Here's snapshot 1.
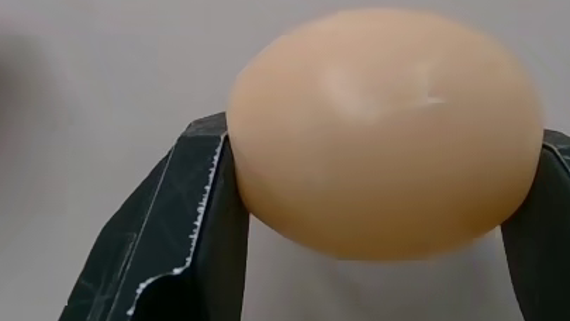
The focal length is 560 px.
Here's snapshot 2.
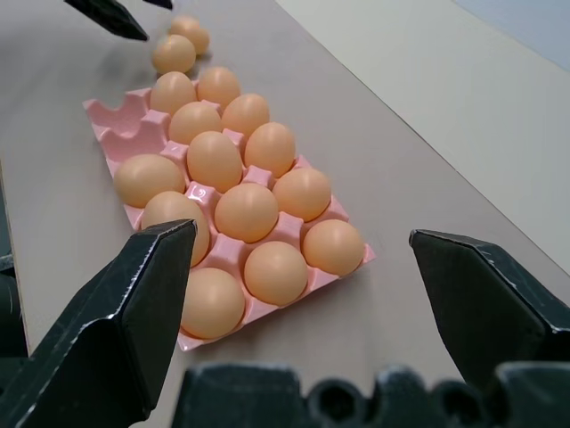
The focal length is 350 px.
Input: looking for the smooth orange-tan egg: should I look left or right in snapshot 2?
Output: Left.
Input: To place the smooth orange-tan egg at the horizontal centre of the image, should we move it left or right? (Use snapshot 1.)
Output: Left.
